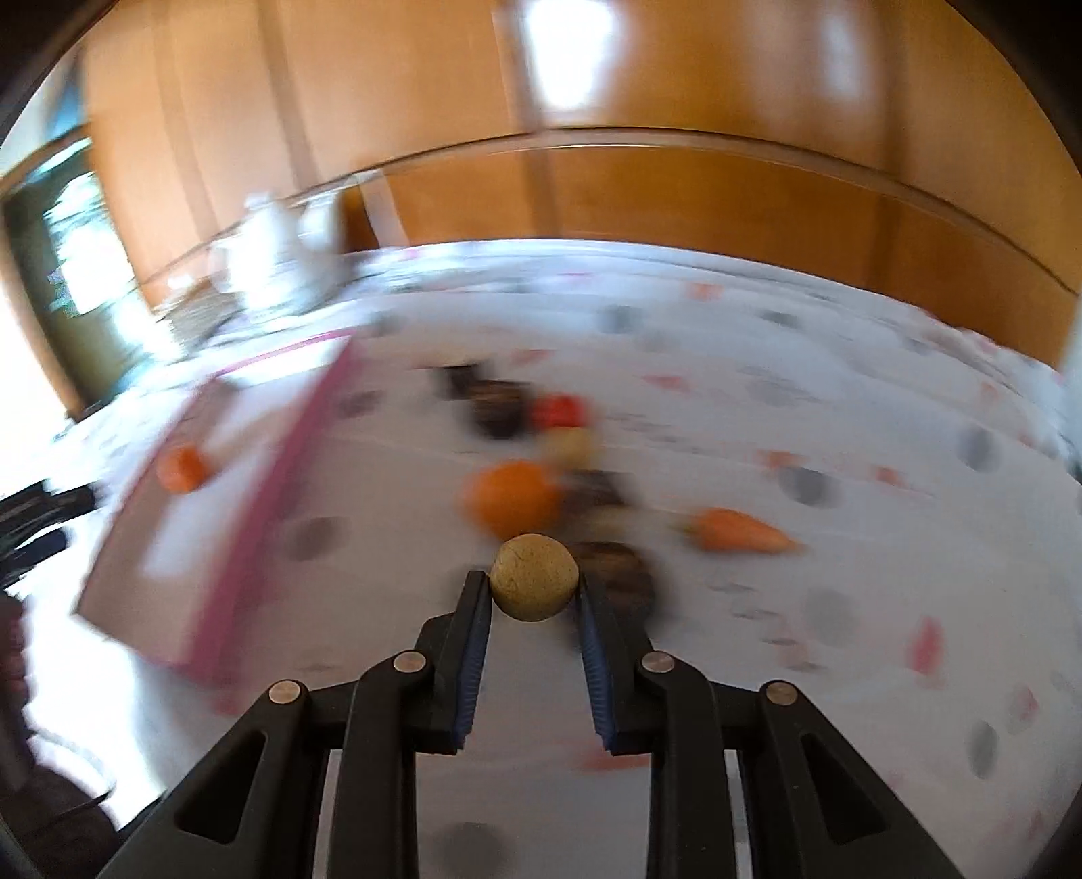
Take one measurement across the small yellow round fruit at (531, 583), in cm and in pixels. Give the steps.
True size: about 2.5 cm
Opposite edges: (517, 618), (550, 538)
Size in pixels = sqrt((550 - 517)^2 + (618 - 538)^2) = 87 px
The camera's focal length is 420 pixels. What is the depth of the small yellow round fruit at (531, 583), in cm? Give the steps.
Depth = focal length * true size / size in pixels = 420 * 2.5 / 87 = 12.1 cm
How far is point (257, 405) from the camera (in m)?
0.319
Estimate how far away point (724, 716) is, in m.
0.062
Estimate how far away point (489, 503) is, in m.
0.181
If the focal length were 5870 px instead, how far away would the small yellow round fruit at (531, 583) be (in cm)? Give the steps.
Depth = focal length * true size / size in pixels = 5870 * 2.5 / 87 = 168.7 cm
